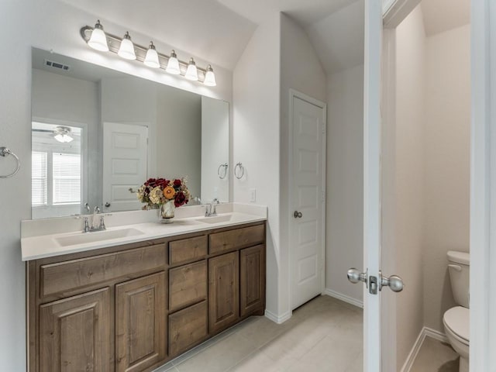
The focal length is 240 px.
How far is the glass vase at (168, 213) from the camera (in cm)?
202.9
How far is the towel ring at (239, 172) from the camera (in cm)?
262.3
